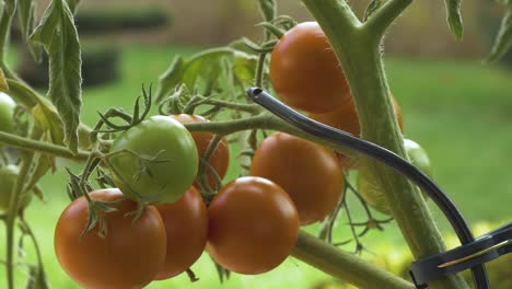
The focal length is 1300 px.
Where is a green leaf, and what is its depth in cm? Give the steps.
Position in the image: (196, 69)
Endpoints: (156, 90), (253, 56)
Apparent size = √((253 − 156)² + (90 − 56)²) = 103 px
Actual size ≈ 7.6 cm
Depth = focal length × actual size / apparent size = 1300 × 7.6 / 103 = 95.9 cm
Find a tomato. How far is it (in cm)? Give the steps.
Position in the image: (252, 226)
Endpoints: (239, 272), (264, 178)
Apparent size = √((264 − 239)² + (272 − 178)²) = 97 px
Actual size ≈ 6.1 cm
Depth = focal length × actual size / apparent size = 1300 × 6.1 / 97 = 81.8 cm
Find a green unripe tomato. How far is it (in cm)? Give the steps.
Position in the image: (155, 161)
Endpoints: (124, 193), (185, 128)
Apparent size = √((185 − 124)² + (193 − 128)²) = 89 px
Actual size ≈ 5.0 cm
Depth = focal length × actual size / apparent size = 1300 × 5.0 / 89 = 73.0 cm
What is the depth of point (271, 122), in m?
0.80
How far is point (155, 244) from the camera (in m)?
0.76
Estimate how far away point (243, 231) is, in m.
0.81
